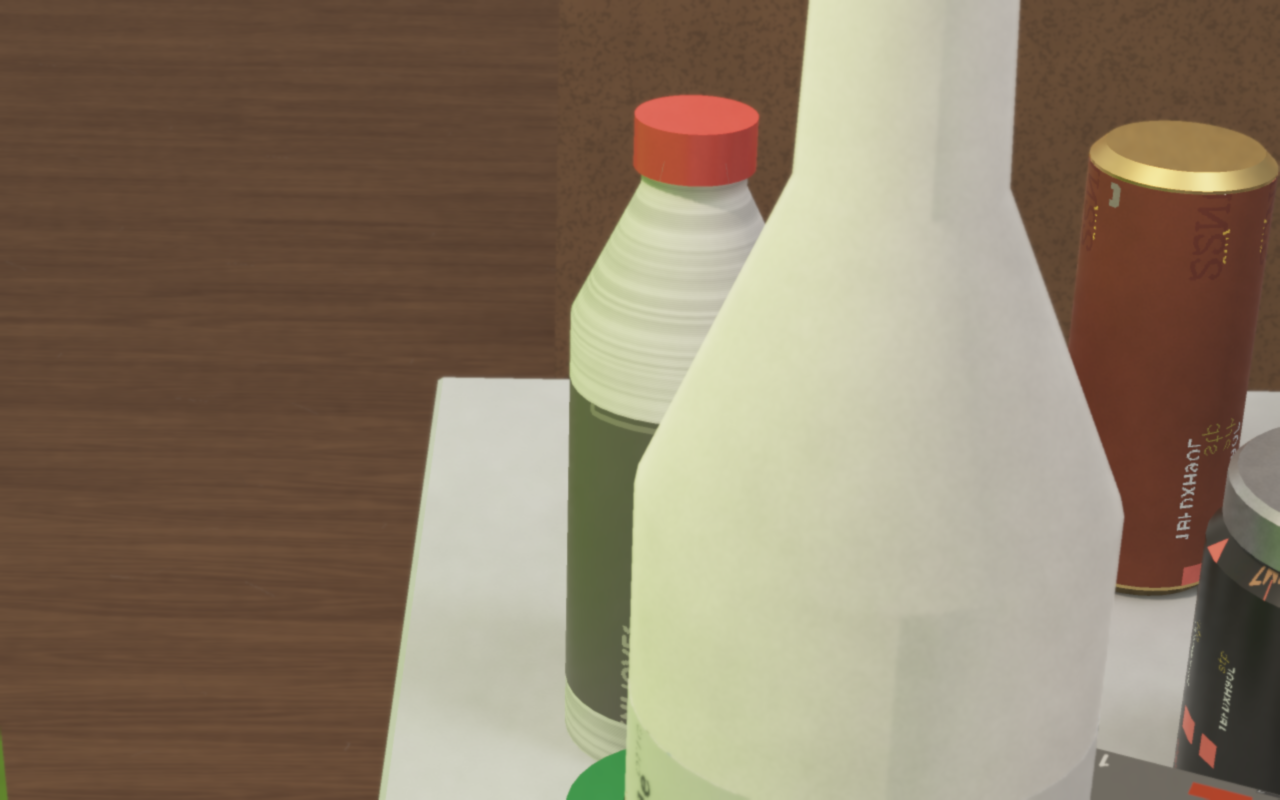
Along the viewing direction, how far away is the spot at pixel (222, 159)?
(a) 3.099m (b) 5.884m
a
Along the viewing direction, how far away is the spot at pixel (877, 786)?
(a) 0.735m (b) 0.363m
b
Along the viewing direction, how far away is the can at (1169, 328)?
(a) 0.480m (b) 0.696m (c) 0.332m
b
Along the viewing direction, how far away is the spot at pixel (1279, 579)?
(a) 0.573m (b) 0.283m
a
